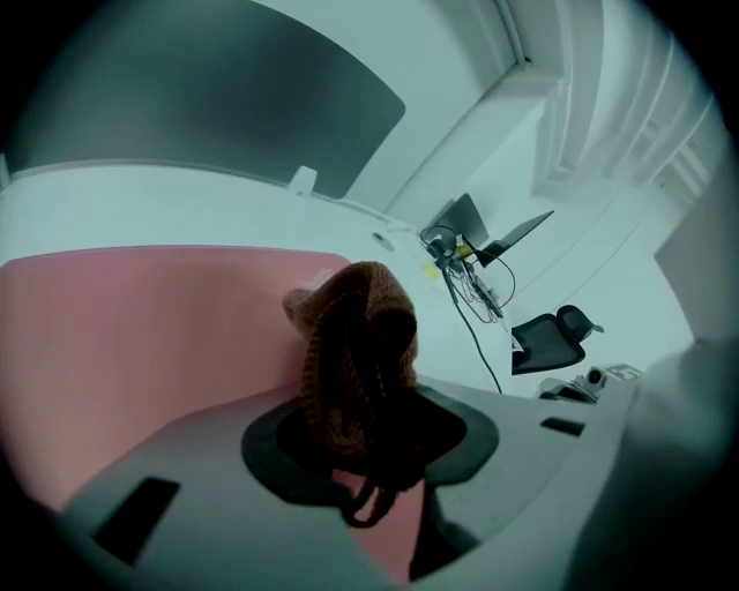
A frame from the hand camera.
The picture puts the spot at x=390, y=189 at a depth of 71.3 cm.
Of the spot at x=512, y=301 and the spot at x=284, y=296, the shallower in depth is the spot at x=284, y=296.
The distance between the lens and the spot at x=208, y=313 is 10.3 cm.
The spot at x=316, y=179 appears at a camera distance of 29.0 cm.
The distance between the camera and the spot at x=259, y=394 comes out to 9.8 cm.
